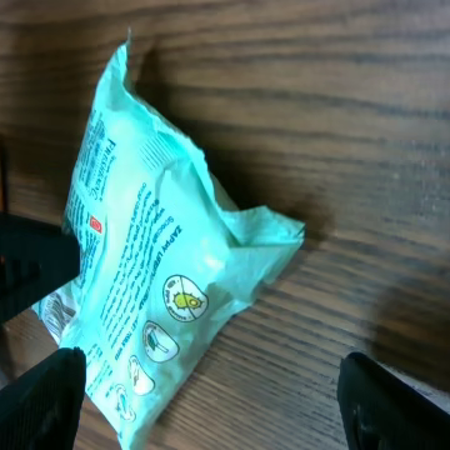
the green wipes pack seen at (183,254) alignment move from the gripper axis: 8 millimeters left; 20 millimeters up
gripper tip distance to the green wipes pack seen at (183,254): 30 millimeters
